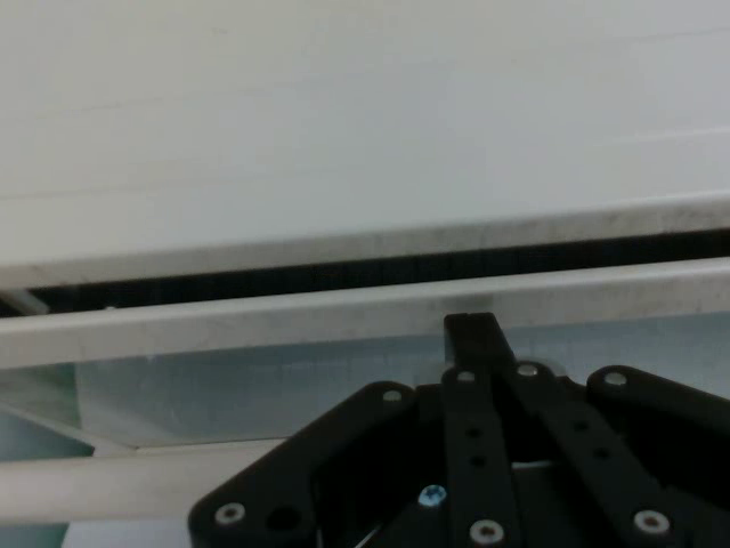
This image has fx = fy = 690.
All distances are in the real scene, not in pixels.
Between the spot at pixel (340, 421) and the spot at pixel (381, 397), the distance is 0.5 inches.
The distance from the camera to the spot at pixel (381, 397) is 5.5 inches.
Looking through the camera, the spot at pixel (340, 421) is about 5.2 inches away.
